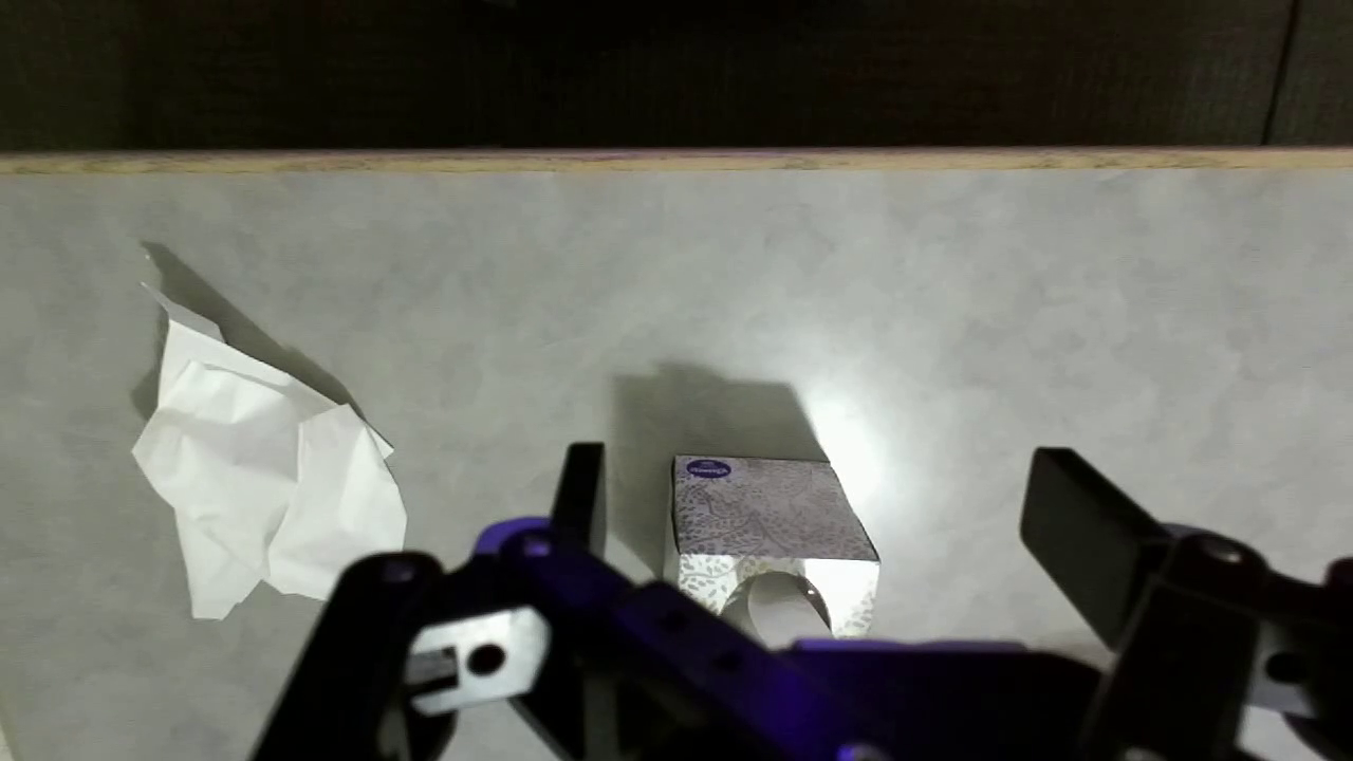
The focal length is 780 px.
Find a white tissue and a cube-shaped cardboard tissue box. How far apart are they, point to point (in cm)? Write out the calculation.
White tissue: at (260, 458), depth ≈ 52.5 cm
Cube-shaped cardboard tissue box: at (763, 516), depth ≈ 47.1 cm
Gap in the image plane ≈ 33.5 cm
Depth gap = 52.5 - 47.1 = 5.4 cm
Straight-line distance = √(gap in the image plane² + depth gap²) = √(33.5² + 5.4²) = 33.9 cm
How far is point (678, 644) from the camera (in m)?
0.087
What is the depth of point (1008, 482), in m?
0.563
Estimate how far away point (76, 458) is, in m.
0.558
